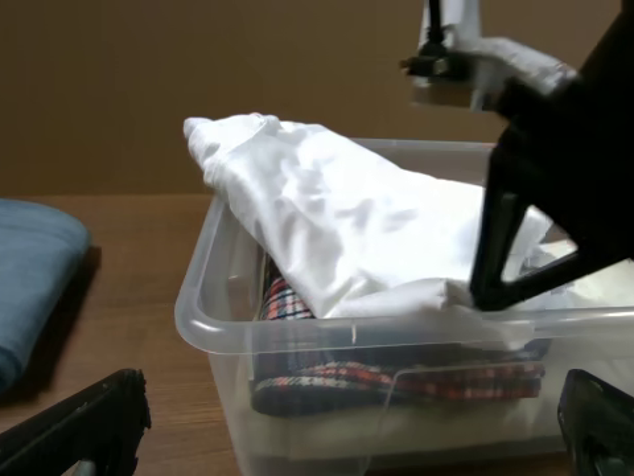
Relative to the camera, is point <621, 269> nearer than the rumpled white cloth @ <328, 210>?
nope

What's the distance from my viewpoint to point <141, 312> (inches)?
15.4 inches

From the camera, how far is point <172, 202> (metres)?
0.591 metres

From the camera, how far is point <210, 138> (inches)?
11.1 inches

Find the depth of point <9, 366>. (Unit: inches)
11.6 inches

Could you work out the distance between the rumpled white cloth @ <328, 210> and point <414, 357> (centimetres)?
11.5 centimetres

